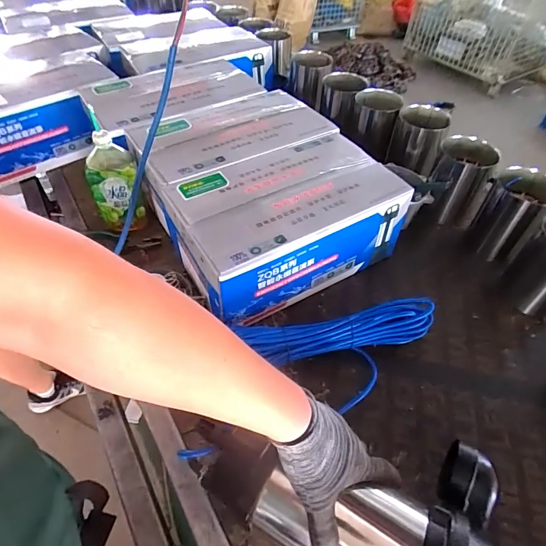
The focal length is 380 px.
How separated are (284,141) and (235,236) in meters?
0.30

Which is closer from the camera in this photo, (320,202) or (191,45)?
(320,202)

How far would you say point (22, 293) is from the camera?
0.23 metres

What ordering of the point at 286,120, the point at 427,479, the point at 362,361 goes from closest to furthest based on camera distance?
the point at 427,479 → the point at 362,361 → the point at 286,120

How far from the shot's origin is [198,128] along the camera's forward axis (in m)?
0.81

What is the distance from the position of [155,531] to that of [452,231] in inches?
31.98

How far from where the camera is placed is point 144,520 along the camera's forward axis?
1.635 feet

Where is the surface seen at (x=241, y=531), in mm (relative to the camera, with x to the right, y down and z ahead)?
(-41, 330, 487)

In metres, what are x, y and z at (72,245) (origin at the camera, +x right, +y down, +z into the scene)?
(-0.133, -0.018, 0.252)

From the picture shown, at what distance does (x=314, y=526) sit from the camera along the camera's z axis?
0.37m

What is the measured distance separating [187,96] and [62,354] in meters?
0.81

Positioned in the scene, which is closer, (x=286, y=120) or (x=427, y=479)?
(x=427, y=479)

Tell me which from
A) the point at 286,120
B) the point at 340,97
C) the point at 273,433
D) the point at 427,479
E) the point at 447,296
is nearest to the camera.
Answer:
the point at 273,433

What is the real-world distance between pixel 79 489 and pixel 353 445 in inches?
11.30

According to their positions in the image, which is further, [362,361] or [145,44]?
[145,44]

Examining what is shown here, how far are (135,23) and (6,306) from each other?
1.40 metres

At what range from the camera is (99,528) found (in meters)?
0.41

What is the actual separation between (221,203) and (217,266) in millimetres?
143

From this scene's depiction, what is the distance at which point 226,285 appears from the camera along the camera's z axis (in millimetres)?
576

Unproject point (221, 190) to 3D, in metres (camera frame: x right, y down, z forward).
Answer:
(-0.091, -0.145, 0.674)

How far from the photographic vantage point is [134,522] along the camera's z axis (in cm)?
49.6

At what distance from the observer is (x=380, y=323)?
0.64m

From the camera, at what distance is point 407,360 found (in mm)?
658
